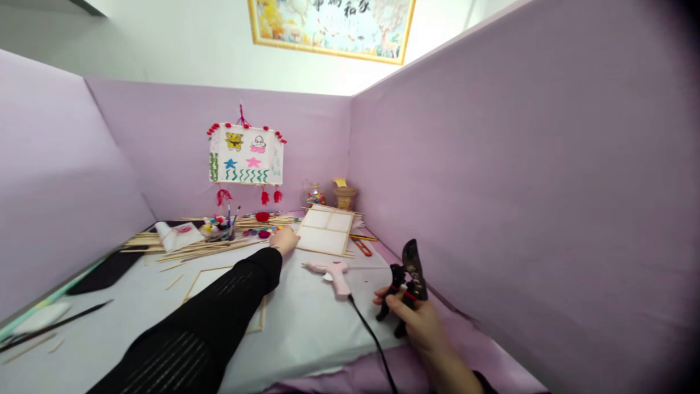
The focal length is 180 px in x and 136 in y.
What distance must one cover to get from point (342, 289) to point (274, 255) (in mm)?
169

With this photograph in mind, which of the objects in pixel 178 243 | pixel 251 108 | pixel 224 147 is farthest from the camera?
pixel 251 108

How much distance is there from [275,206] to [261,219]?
4.56 inches

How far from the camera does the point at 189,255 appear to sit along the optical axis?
1.464ft

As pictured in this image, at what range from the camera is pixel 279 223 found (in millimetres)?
658

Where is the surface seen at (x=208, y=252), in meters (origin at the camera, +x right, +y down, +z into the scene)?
(-0.414, 0.219, 0.467)

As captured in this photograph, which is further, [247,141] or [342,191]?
[342,191]

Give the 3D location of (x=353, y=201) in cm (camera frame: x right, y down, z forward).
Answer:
(1.0, 2.2, 71.2)

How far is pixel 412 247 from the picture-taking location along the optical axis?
0.335m

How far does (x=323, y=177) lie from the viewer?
73.8 cm

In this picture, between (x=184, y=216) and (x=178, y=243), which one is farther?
(x=184, y=216)

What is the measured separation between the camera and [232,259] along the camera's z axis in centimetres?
46.1

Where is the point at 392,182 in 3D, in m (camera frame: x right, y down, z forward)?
(0.109, -0.052, 0.497)

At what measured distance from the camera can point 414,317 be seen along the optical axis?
0.947ft

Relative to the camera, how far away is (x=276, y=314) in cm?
32.2

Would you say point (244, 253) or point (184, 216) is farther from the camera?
point (184, 216)

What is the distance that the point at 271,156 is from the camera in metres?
0.470

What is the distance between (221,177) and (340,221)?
39.6 centimetres

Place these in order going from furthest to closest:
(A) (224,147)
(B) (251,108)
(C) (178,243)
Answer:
(B) (251,108)
(C) (178,243)
(A) (224,147)

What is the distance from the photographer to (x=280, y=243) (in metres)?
0.418

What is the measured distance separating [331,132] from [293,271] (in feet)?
2.083

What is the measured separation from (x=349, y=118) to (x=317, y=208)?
0.469m

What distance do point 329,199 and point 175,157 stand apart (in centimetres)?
61.9
